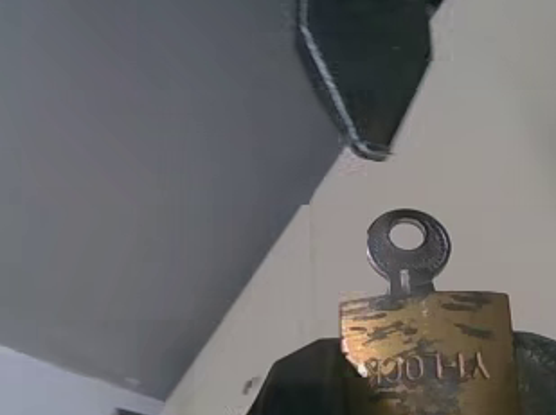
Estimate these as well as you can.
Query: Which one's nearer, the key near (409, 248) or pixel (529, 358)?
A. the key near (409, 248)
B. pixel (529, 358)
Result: B
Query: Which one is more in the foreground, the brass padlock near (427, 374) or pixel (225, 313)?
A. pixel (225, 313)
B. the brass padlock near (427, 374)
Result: B
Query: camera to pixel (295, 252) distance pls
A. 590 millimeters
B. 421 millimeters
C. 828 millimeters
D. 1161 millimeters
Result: A
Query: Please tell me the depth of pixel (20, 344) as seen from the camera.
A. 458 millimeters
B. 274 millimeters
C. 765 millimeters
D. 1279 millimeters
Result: C
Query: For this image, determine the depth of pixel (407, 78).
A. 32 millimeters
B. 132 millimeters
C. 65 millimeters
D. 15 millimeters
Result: B
